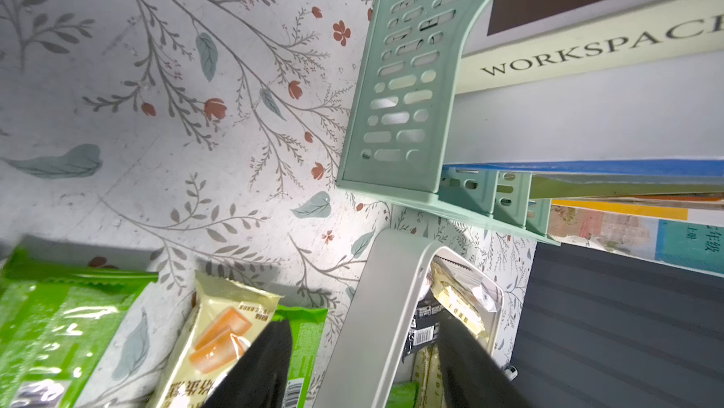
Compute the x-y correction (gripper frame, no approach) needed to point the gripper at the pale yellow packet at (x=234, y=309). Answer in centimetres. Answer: Left by 7 cm, down by 4 cm
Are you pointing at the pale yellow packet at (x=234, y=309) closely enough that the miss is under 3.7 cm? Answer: No
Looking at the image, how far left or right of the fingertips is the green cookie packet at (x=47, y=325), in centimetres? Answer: Left by 12 cm
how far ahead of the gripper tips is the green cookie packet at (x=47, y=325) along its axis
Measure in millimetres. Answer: About 9 mm
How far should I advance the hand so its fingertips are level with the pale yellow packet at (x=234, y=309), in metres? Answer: About 0.04 m
